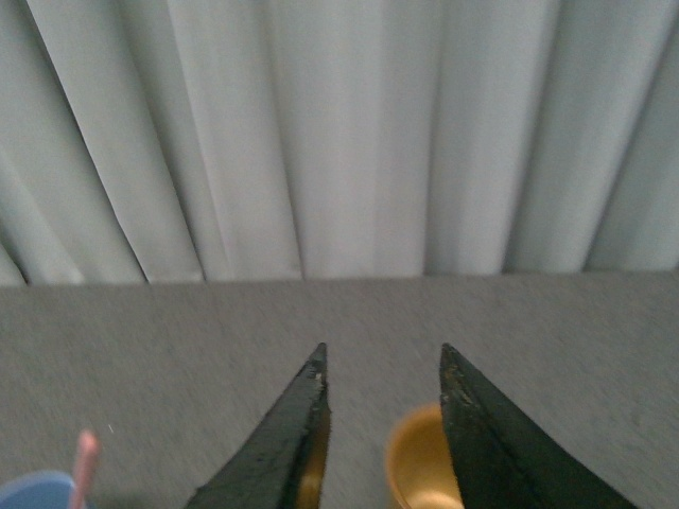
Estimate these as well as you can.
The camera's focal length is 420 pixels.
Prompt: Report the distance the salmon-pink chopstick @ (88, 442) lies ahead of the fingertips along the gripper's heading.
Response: about 2.0 in

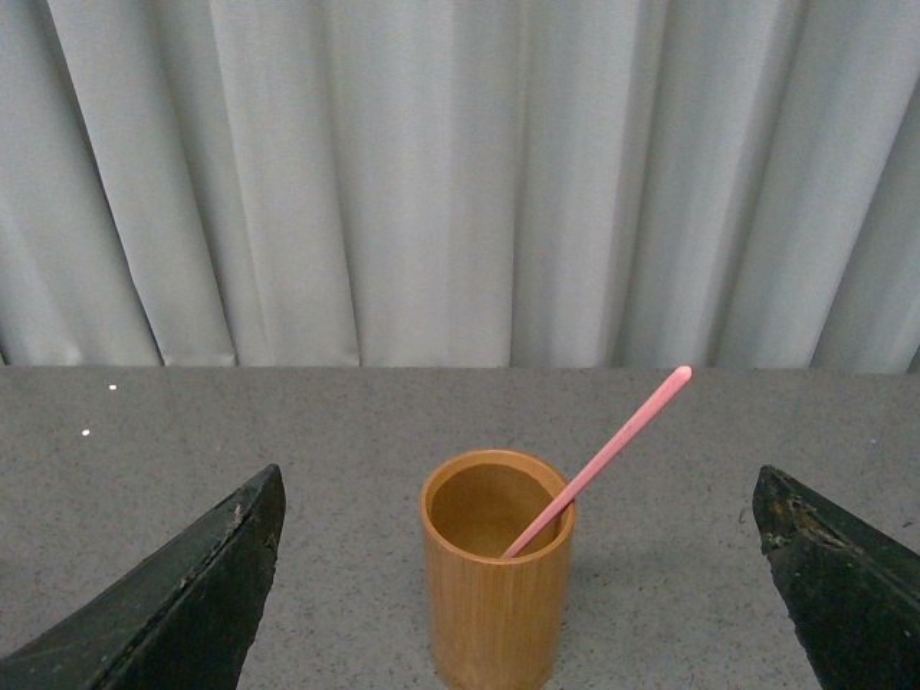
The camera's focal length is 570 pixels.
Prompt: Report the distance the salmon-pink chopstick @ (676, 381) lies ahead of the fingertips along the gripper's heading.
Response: about 4.1 in

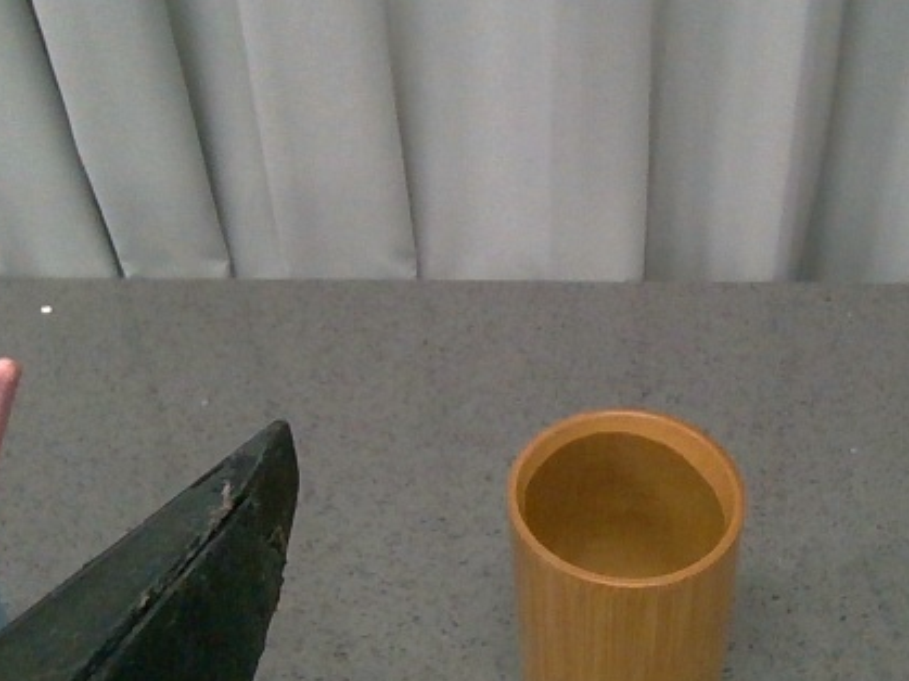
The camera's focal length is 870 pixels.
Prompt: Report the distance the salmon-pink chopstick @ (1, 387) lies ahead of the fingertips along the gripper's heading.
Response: about 4.3 in

